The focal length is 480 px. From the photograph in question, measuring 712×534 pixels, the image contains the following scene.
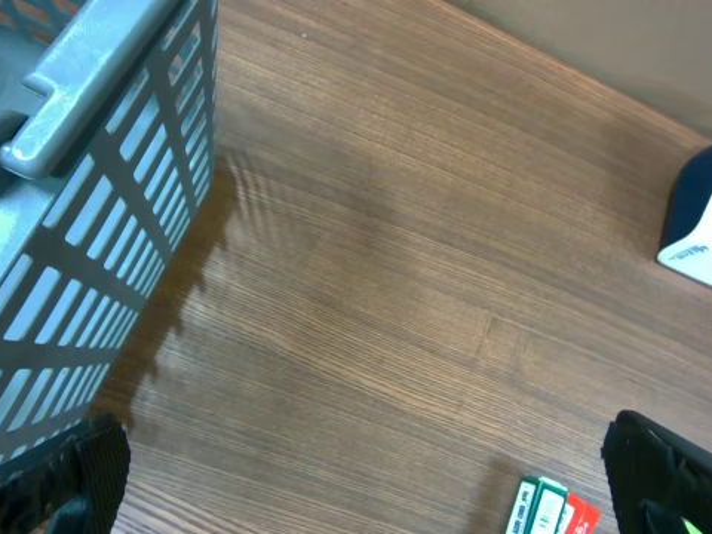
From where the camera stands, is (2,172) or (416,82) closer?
(2,172)

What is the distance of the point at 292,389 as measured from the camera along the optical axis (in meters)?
0.375

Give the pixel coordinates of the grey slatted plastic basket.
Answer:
(70, 193)

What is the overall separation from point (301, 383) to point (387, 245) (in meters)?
0.135

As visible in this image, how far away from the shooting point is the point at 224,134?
0.416 meters

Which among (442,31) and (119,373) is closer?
(119,373)

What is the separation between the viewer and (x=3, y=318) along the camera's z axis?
0.472ft

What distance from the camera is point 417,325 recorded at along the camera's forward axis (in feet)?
1.318

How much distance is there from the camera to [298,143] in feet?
1.391

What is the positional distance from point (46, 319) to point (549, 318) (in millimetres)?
375

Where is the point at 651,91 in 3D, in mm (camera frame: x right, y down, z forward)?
(305, -181, 486)

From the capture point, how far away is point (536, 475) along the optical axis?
0.388 meters

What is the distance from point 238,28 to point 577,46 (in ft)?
1.093

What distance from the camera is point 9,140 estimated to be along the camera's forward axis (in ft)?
0.366

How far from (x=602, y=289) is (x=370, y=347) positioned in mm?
224

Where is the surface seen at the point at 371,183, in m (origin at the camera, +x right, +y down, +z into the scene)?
(0.014, -0.074, 0.425)

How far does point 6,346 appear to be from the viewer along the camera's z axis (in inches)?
6.09

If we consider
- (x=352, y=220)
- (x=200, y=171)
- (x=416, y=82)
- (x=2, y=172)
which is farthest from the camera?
(x=416, y=82)
